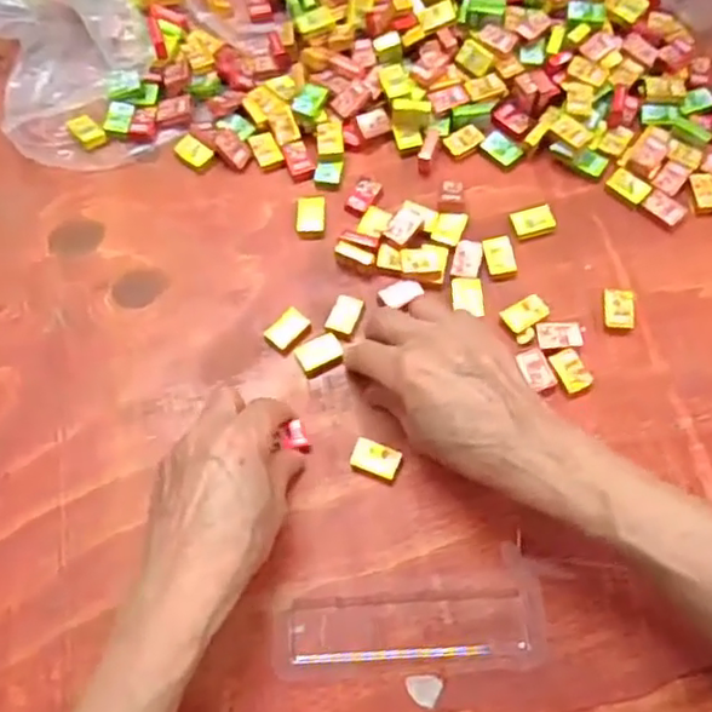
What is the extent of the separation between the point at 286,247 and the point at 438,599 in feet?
0.778

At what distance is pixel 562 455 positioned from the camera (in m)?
0.346

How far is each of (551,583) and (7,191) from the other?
0.426m

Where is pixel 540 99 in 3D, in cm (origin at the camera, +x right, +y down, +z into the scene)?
(12.7, -17.6, 50.1)

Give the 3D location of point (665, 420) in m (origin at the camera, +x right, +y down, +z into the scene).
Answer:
(0.180, 0.038, 0.425)

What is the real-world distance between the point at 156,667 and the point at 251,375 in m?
0.186

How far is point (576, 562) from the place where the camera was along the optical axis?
0.393 m

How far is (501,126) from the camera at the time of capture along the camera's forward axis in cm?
50.4

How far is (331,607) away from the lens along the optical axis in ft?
1.270

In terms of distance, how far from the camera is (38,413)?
1.436 feet

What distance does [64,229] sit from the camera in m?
0.488

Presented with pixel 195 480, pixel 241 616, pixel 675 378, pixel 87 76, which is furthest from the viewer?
pixel 87 76

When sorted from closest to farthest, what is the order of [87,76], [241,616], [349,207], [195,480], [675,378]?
[195,480], [241,616], [675,378], [349,207], [87,76]

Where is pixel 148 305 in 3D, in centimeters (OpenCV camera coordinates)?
(-13.2, -3.2, 46.4)

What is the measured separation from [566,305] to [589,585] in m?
0.166

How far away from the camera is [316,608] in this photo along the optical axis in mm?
386

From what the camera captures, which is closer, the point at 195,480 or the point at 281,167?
the point at 195,480

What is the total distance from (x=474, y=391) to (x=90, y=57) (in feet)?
1.283

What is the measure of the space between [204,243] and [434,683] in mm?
298

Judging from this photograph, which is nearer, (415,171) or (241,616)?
(241,616)

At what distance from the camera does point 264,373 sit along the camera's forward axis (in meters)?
0.449

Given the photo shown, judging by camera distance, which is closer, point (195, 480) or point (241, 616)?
point (195, 480)

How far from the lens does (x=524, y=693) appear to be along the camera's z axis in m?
0.372
